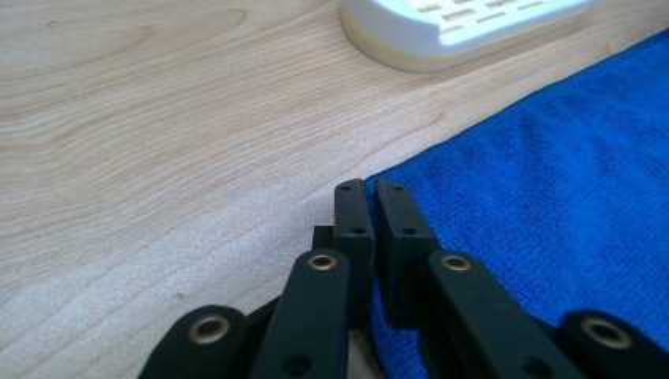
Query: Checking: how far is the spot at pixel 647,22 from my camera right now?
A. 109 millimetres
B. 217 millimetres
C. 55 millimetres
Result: B. 217 millimetres
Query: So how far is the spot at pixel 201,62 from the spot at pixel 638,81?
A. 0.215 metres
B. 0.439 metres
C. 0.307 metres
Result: A. 0.215 metres
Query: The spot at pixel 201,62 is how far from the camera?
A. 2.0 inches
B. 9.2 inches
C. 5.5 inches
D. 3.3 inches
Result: C. 5.5 inches
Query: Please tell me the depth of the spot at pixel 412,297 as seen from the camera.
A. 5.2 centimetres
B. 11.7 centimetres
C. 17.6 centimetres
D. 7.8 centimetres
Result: D. 7.8 centimetres
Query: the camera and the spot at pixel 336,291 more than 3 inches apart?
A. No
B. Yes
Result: A. No
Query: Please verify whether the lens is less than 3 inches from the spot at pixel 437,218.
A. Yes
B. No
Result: B. No
